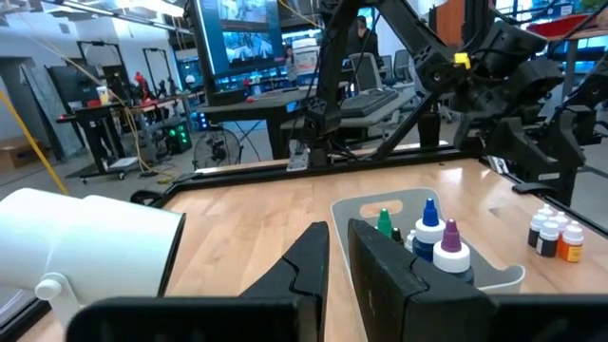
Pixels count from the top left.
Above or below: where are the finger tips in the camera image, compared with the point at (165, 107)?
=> Below
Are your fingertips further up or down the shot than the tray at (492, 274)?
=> Up
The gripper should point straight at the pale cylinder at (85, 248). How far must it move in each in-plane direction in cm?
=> Left: 20.2cm, then down: 9.6cm
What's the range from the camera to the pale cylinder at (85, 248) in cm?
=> 26.4cm
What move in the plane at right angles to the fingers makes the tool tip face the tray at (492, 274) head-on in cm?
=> Right: 15.8cm, then down: 12.4cm
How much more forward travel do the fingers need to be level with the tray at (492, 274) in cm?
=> 13.3cm
